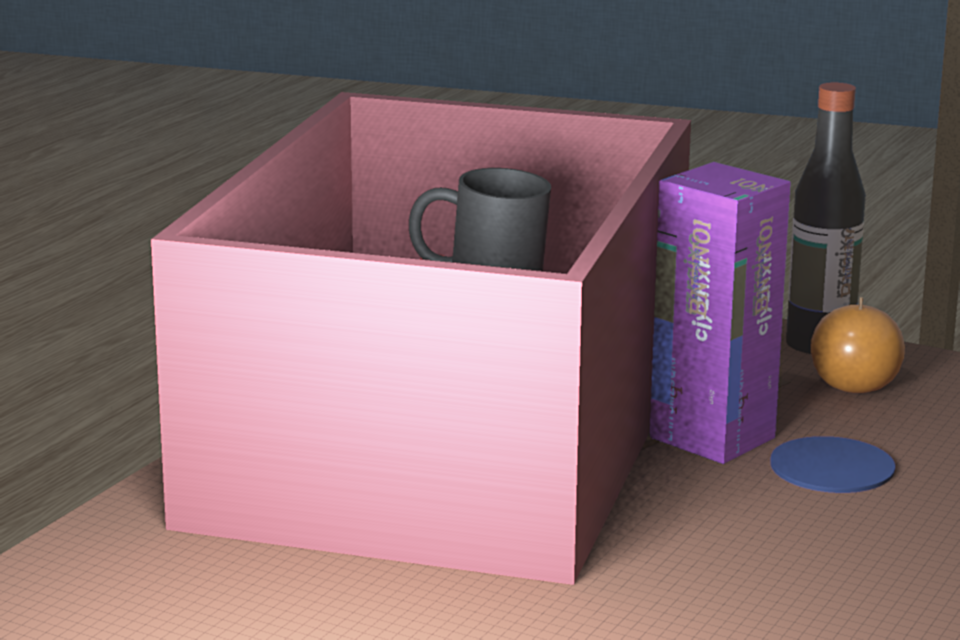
Question: Please report the distance between the lens and pixel <893, 329>.
A: 1.12 metres
B: 1.77 metres
Answer: B

Question: Tell me the distance from the viewpoint to the mug at pixel <491, 219>.
A: 2.53 metres
B: 1.59 metres
Answer: B

Question: What's the depth to the coaster at pixel <832, 464>?
A: 1.65 metres
B: 3.58 metres
C: 7.76 metres
D: 16.83 metres
Answer: A

Question: Determine the additional camera distance of pixel <765, 91> over pixel <552, 306>.
A: 8.31 metres
B: 3.90 metres
C: 17.72 metres
D: 1.83 metres
Answer: B

Question: please estimate depth for the box at pixel <718, 310>
A: 2.81 metres
B: 4.85 metres
C: 1.62 metres
D: 0.94 metres
Answer: C

Question: From the camera, how far is the bottle at pixel <826, 221>?
A: 1.83 metres
B: 1.07 metres
C: 0.63 metres
D: 3.11 metres
Answer: A

Question: Please tell me the depth of pixel <793, 308> as seen from the camera.
A: 2.71 metres
B: 0.89 metres
C: 1.29 metres
D: 1.87 metres
Answer: D

